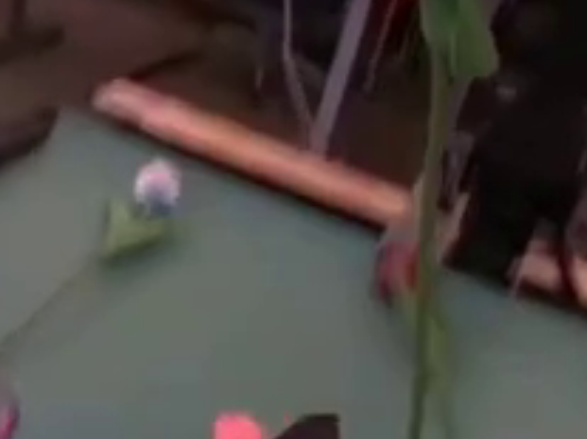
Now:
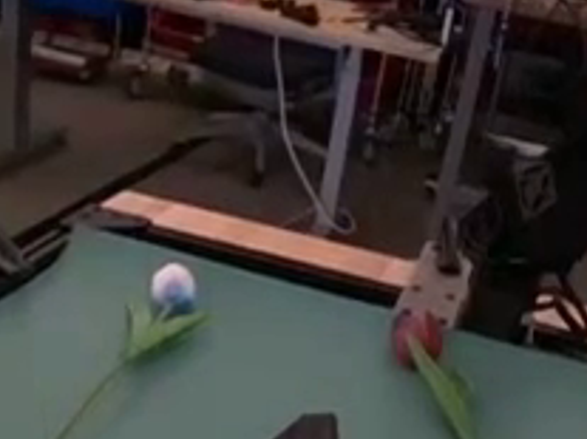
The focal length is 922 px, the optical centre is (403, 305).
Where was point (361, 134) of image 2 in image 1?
[364, 67]
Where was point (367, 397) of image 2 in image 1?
[343, 327]
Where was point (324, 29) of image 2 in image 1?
out of view
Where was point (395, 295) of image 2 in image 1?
[382, 228]
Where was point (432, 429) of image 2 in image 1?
[407, 365]
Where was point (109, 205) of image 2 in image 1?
[98, 98]
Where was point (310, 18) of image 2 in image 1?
out of view
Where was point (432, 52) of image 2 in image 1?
out of view
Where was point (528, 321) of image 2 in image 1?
[517, 270]
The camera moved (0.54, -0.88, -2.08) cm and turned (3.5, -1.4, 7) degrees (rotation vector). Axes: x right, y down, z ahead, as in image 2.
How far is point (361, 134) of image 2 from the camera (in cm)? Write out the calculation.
Same point in image 1: (364, 67)
Lens distortion: small
Corrected for the turn = (364, 67) rotated by (-3.5, 1.4, -7) degrees = (362, 131)
Shift in y = 131 - 134 = -3 px, too small to triangulate
Depth by eye: about 350.6 cm
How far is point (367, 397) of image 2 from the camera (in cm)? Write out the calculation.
Same point in image 1: (343, 327)
Lens distortion: small
Corrected for the turn = (343, 327) rotated by (-3.5, 1.4, -7) degrees = (372, 389)
Shift in y = 389 - 397 = -8 px, too small to triangulate
Depth by eye: about 65.8 cm
